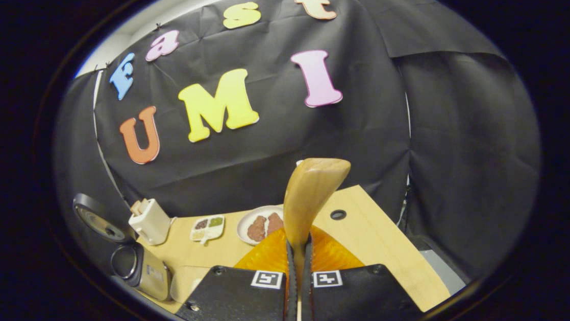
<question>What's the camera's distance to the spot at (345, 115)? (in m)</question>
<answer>0.647</answer>
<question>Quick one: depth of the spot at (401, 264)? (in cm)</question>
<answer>22.9</answer>
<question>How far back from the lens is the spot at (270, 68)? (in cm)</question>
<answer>60.2</answer>
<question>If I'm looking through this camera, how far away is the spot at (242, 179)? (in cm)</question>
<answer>71.3</answer>
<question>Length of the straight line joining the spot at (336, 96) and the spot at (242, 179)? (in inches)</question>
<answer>22.9</answer>
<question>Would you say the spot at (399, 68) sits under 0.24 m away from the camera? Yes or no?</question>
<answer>No</answer>
